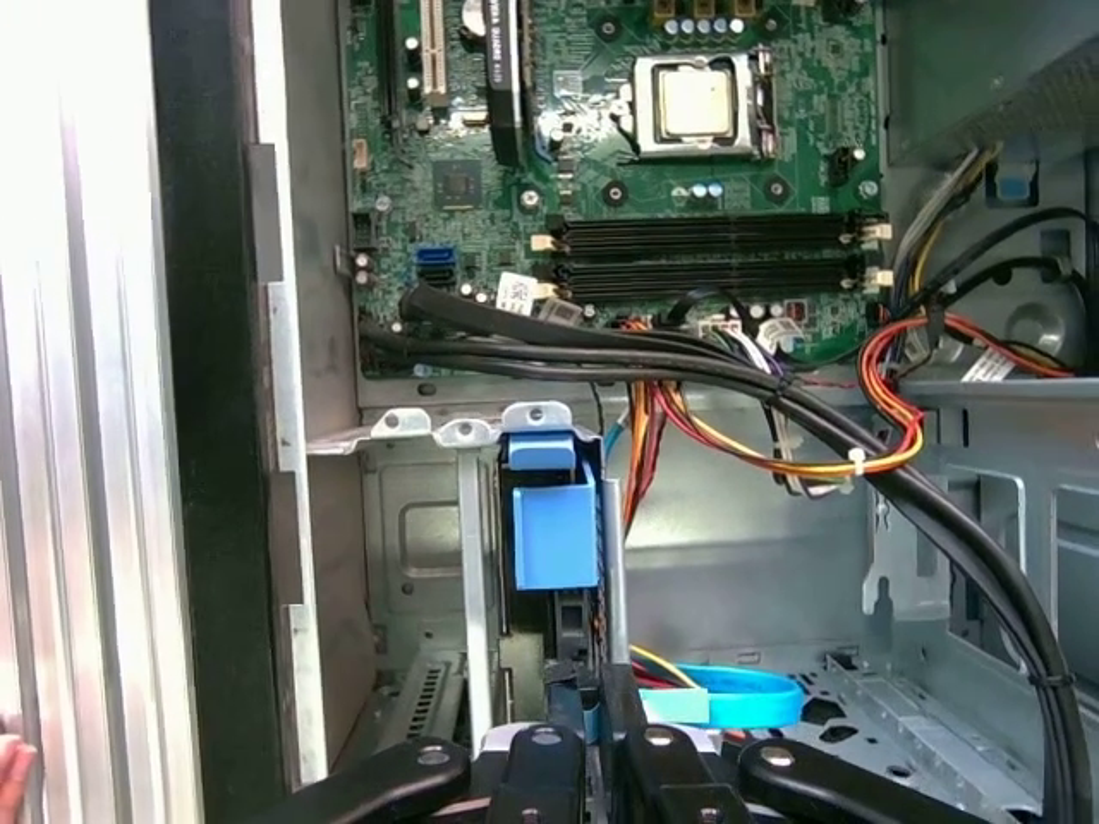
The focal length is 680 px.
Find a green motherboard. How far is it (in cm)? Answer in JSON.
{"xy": [433, 187], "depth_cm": 30.7}
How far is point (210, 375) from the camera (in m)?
0.15
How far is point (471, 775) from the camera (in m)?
0.11
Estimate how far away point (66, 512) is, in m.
0.32
